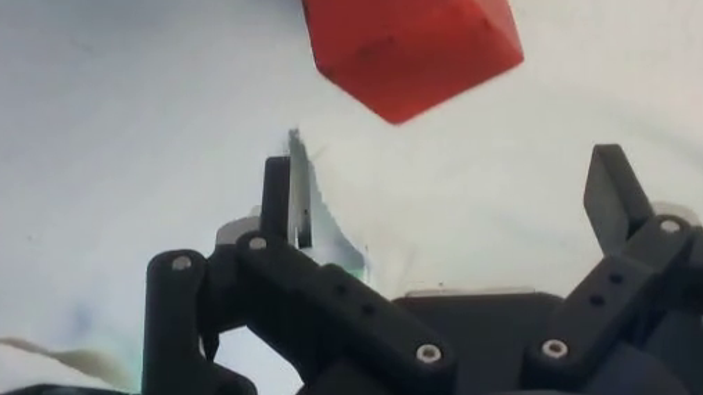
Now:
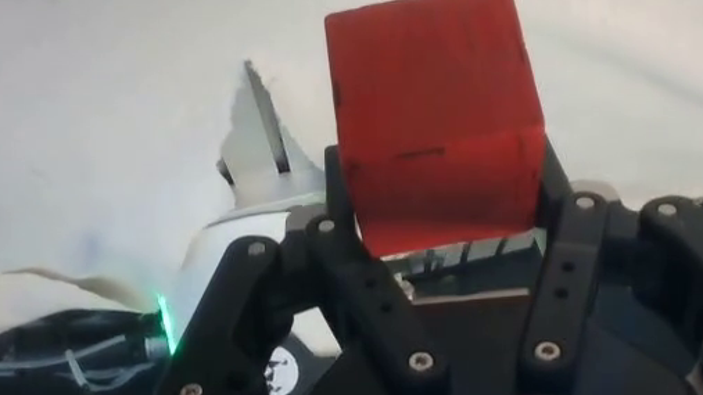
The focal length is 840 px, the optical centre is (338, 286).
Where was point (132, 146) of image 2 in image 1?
[144, 215]
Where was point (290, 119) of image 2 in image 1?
[330, 196]
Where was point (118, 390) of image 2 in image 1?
out of view
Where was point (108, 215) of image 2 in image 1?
[104, 286]
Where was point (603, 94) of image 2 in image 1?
[658, 184]
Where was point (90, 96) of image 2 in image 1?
[107, 160]
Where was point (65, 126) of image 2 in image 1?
[72, 191]
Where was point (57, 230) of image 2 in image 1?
[44, 300]
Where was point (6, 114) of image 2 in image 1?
[5, 175]
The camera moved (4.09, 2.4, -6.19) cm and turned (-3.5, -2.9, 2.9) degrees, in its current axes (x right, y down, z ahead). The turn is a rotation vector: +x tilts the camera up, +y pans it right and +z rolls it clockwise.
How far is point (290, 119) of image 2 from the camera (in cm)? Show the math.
In image 1: (330, 196)
Lens distortion: small
Without the rotation = (330, 196) rotated by (3.5, 2.9, -2.9) degrees = (367, 143)
Parallax in x = 367 − 290 = 77 px
Pixels from centre = 367 − 338 = 29 px
Depth = (focal length × move right − pixels from centre × move ahead) ÷ parallax = (840 × 4.09 − 29 × (-6.19)) ÷ 77 = (3435.6 − (-179.51)) ÷ 77 = 3615.11 ÷ 77 = 46.9 cm
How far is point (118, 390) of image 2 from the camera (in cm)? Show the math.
In image 1: out of view, so can't triangulate
Depth by eye ≈ 94.3 cm
